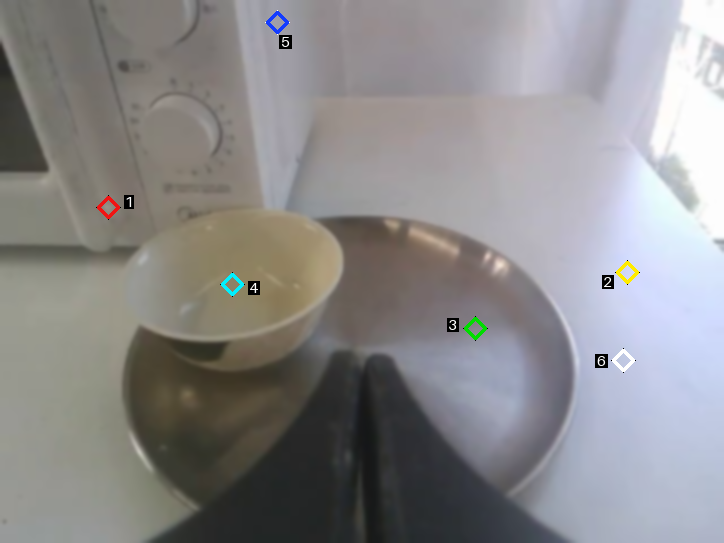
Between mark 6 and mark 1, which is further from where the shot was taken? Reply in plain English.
Ranking mark 1 and mark 6 by depth, the farther comes out as mark 1.
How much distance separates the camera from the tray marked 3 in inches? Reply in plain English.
The tray marked 3 appears at a camera distance of 13.8 inches.
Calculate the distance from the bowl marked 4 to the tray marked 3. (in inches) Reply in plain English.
The distance from the bowl marked 4 to the tray marked 3 is 6.4 inches.
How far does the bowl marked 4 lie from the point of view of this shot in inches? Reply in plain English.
Seen from the camera, the bowl marked 4 lies at a depth of 14.9 inches.
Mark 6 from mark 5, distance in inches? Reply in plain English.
As the crow flies, mark 6 to mark 5 is 13.2 inches.
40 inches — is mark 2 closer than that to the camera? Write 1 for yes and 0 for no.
1
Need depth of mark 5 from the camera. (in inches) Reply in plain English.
The camera sees mark 5 at a depth of 16.7 inches.
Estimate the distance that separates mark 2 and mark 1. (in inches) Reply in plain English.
The direct distance between mark 2 and mark 1 works out to 14.4 inches.
